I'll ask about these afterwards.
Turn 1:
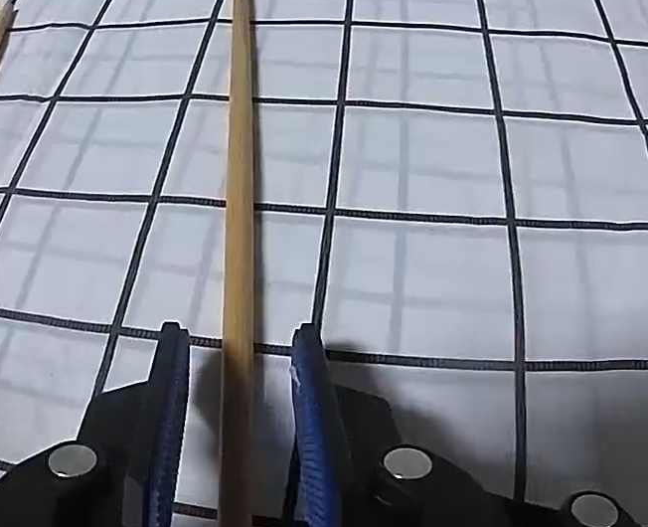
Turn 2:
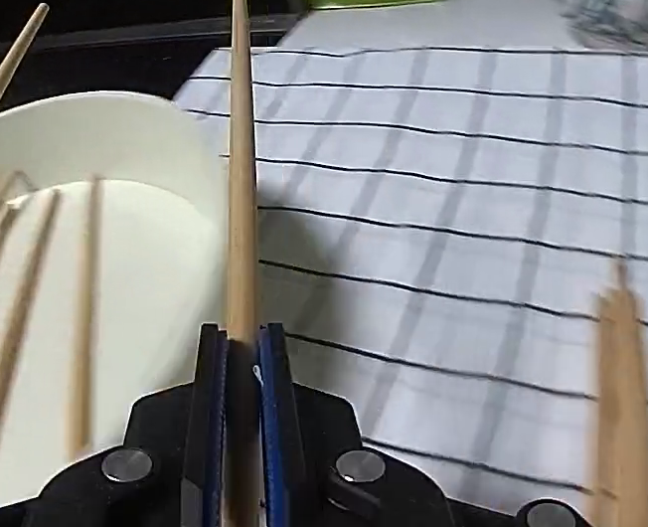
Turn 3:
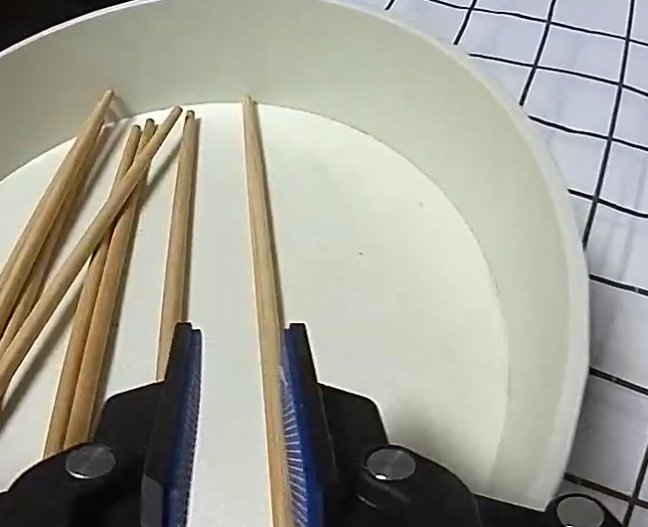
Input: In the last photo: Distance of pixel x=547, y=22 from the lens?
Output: Maybe 0.309 meters.
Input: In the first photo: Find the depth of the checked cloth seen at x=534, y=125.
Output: It's about 0.168 meters away.
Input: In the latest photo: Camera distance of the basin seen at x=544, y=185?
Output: The depth is 0.150 meters.
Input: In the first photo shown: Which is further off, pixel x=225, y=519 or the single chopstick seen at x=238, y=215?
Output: I'd go with the single chopstick seen at x=238, y=215.
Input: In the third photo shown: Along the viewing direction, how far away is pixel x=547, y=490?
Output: Roughly 0.106 meters.
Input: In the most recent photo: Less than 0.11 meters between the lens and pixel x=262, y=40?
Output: no
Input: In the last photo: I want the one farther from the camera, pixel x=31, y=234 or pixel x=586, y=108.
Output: Pixel x=586, y=108 is further away.
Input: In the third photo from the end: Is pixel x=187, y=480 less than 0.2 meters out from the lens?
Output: yes
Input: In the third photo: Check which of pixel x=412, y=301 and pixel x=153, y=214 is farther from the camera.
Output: Pixel x=153, y=214 is further.
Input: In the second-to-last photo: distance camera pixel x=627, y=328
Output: Depth: 0.236 meters.
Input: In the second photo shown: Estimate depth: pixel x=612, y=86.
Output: Approximately 0.336 meters.
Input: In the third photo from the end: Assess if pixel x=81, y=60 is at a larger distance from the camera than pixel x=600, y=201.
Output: yes
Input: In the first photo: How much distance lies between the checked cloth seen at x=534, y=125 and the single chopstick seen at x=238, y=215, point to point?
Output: Straight line: 0.089 meters.
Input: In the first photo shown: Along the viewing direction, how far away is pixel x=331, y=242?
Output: Approximately 0.151 meters.
